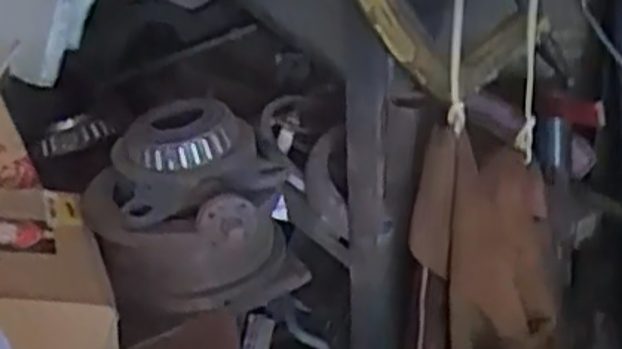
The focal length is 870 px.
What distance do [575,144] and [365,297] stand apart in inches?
12.66

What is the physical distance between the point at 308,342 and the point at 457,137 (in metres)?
0.72

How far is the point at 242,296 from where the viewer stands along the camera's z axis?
989 millimetres

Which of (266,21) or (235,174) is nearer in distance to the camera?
(235,174)

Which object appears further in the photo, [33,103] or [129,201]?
[33,103]

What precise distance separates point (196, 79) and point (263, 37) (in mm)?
129

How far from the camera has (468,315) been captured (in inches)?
31.10

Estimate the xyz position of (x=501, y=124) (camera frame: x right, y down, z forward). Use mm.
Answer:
(253, -67, 1162)

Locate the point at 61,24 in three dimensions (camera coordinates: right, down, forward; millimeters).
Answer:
(-329, -198, 1145)

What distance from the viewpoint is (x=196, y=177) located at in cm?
90.7

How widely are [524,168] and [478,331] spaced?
0.16 m

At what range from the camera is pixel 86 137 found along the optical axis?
113.0 cm

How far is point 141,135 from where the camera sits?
93.6 centimetres

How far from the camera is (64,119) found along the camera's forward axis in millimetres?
1151

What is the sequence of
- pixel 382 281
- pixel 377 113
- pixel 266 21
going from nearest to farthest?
pixel 377 113 → pixel 382 281 → pixel 266 21

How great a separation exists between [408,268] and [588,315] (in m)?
0.51

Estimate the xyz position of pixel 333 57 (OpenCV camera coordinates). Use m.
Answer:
(0.030, -0.158, 1.178)

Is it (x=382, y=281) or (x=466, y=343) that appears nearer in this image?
(x=466, y=343)

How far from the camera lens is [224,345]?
1.08 meters

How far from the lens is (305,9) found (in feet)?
3.81

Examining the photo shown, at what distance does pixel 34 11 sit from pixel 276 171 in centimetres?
44.8

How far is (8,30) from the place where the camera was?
47.43 inches

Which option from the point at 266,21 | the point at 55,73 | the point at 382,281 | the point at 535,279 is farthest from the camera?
the point at 266,21
